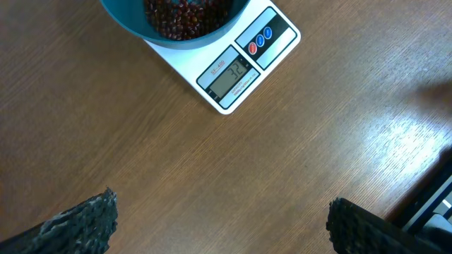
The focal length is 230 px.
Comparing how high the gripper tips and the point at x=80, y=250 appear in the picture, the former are higher.
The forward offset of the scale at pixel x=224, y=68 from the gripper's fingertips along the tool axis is 0.233 metres.
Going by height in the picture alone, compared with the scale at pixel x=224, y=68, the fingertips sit lower.
